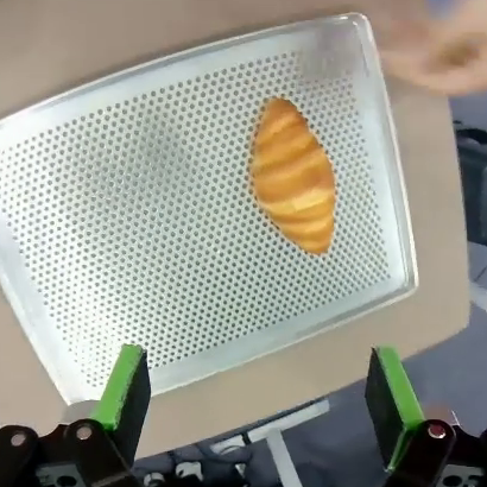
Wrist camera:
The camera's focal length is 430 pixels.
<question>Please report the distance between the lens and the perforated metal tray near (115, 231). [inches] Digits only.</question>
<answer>14.9</answer>
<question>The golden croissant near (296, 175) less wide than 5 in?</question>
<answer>yes</answer>
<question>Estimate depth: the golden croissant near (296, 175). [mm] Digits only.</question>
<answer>356</answer>
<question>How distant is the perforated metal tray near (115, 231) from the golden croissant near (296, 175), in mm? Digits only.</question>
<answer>170</answer>
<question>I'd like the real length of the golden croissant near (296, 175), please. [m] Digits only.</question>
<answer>0.125</answer>
